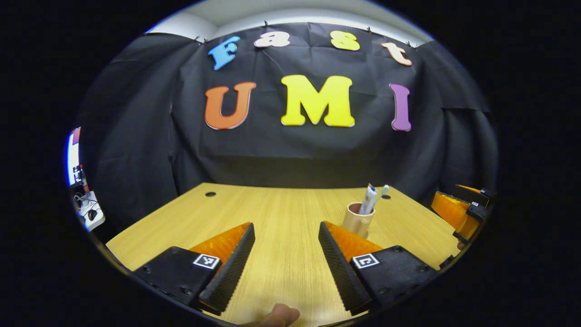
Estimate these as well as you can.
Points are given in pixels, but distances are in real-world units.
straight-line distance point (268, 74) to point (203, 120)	29.1 cm.
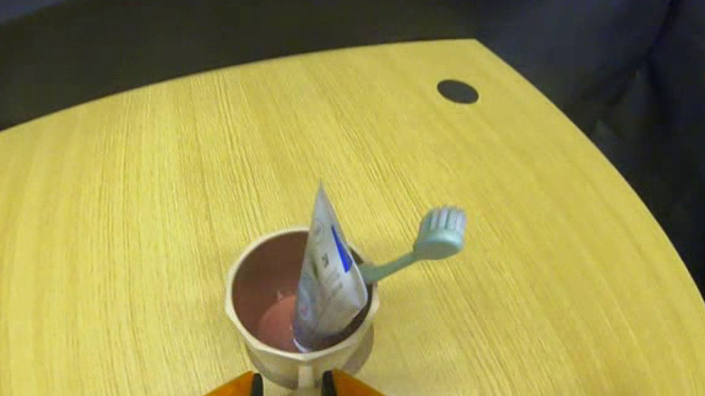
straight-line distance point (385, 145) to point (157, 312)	28.0 cm.
